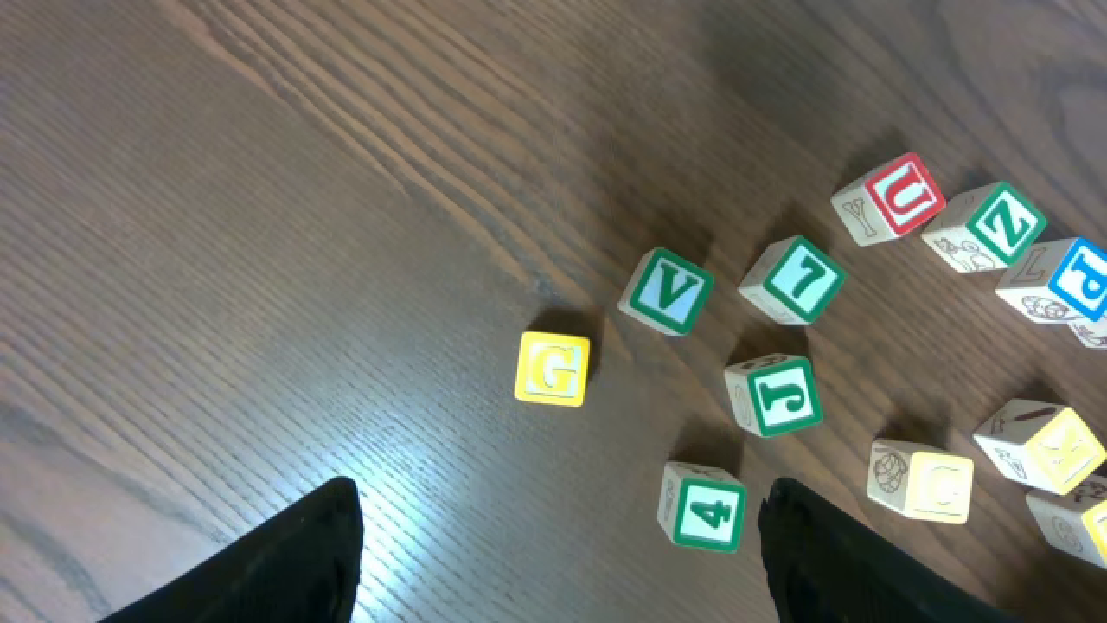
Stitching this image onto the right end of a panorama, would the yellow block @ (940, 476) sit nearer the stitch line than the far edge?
no
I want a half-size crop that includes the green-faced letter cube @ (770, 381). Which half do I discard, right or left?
left
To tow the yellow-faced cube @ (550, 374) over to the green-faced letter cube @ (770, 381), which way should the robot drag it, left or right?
right
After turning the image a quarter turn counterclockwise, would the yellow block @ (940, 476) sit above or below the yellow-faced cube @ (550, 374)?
above
